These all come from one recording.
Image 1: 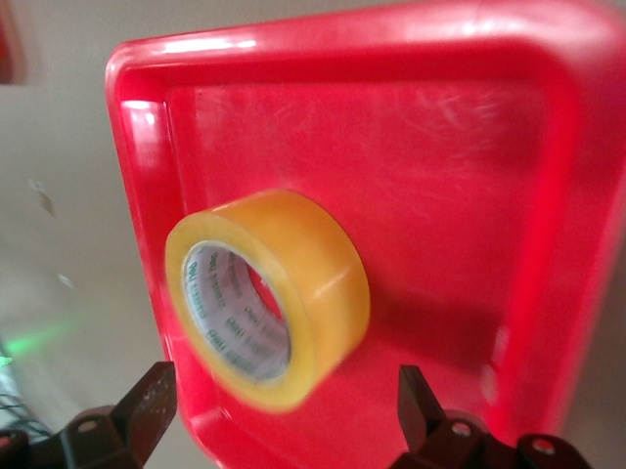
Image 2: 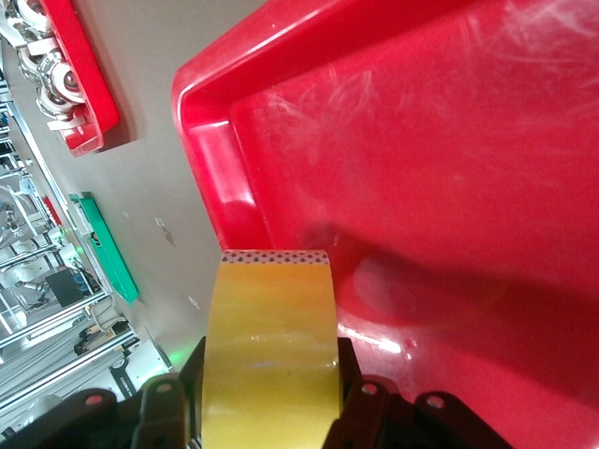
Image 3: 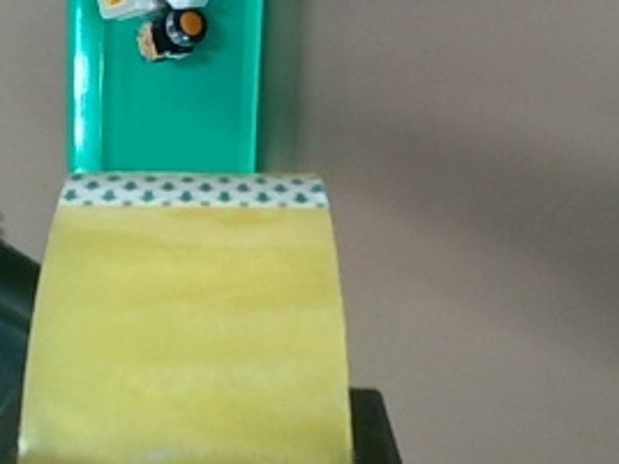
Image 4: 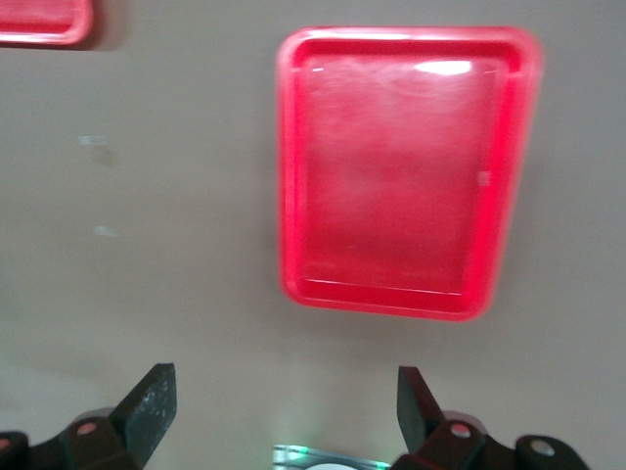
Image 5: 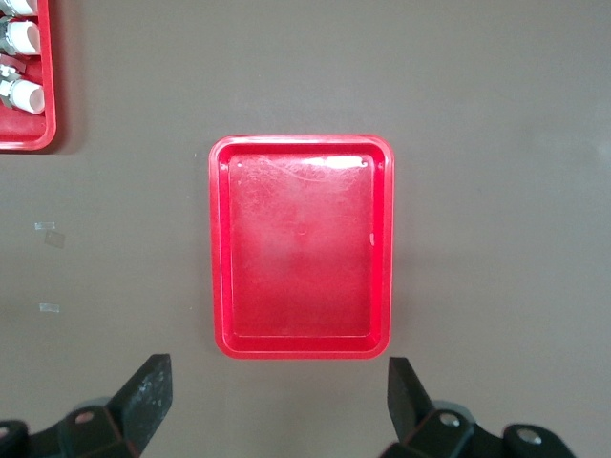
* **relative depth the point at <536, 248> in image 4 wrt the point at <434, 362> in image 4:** -80 mm
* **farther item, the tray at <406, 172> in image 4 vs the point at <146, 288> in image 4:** The point at <146, 288> in image 4
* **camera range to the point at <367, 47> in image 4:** 406 mm
